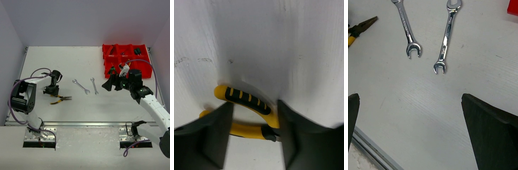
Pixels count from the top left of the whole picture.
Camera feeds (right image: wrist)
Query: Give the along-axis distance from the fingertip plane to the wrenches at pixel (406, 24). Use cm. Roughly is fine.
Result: 24 centimetres more.
